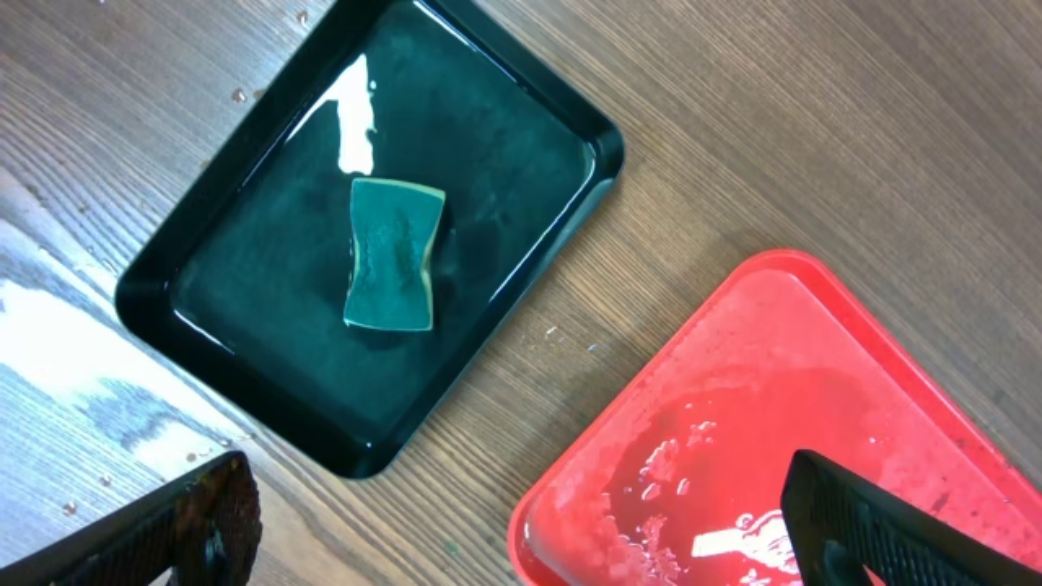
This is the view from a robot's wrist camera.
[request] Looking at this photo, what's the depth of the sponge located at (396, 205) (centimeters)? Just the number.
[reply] 31.4
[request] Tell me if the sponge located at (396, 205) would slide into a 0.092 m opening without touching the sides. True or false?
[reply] True
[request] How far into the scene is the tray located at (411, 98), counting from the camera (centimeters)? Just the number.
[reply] 33.7
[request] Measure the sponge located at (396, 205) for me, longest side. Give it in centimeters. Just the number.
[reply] 9.0
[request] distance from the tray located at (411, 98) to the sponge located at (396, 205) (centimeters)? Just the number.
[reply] 7.7
